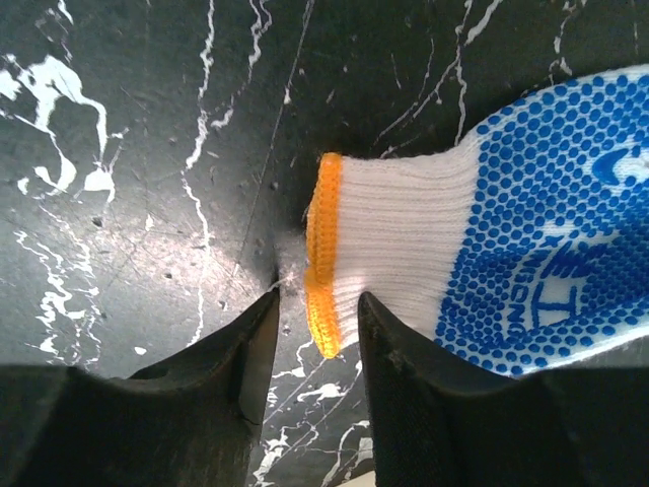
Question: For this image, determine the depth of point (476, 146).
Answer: 0.119 metres.

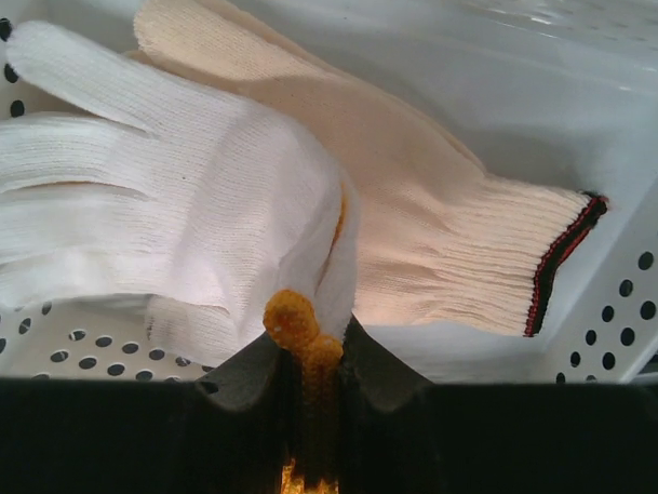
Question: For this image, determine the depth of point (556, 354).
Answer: 0.230 metres.

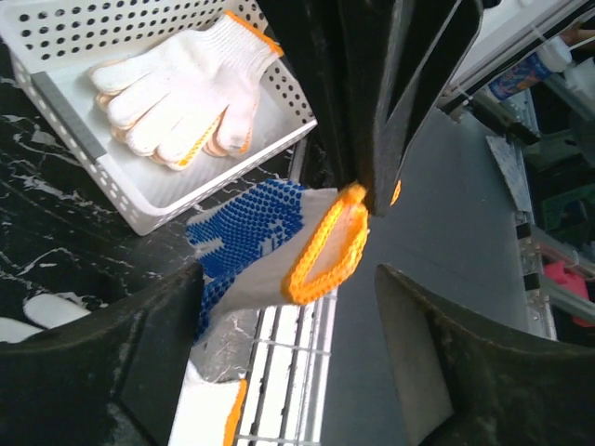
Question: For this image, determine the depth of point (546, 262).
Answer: 0.757 metres.

